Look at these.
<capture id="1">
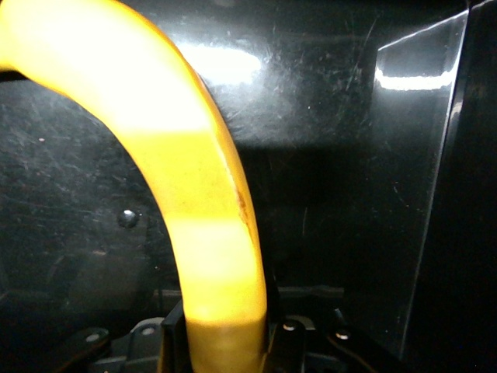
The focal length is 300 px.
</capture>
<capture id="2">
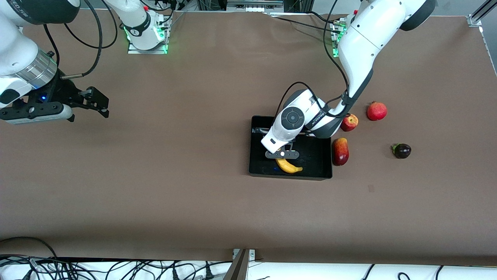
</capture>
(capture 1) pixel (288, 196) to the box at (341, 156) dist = 3 centimetres.
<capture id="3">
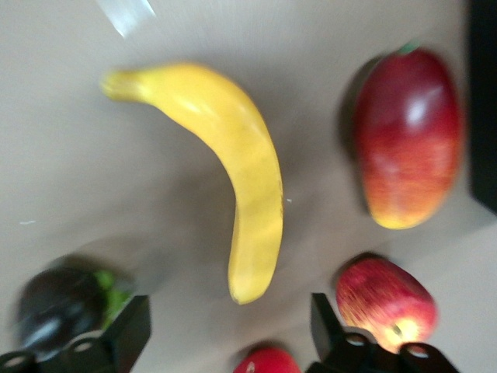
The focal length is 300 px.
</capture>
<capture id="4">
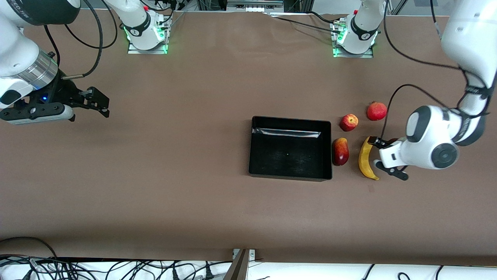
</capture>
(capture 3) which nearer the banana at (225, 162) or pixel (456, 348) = The banana at (225, 162).
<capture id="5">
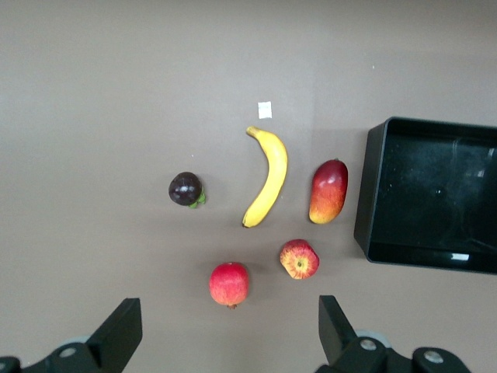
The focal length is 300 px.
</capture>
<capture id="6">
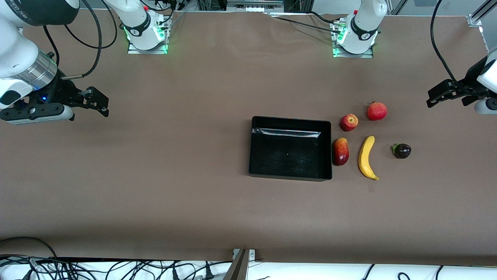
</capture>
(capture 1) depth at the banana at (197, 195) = 10 centimetres.
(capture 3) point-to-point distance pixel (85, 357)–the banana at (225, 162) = 12 centimetres.
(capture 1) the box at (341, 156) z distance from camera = 14 centimetres.
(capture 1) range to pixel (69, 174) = 14 centimetres.
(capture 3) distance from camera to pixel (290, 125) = 21 centimetres.
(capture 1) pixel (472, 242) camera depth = 13 centimetres.
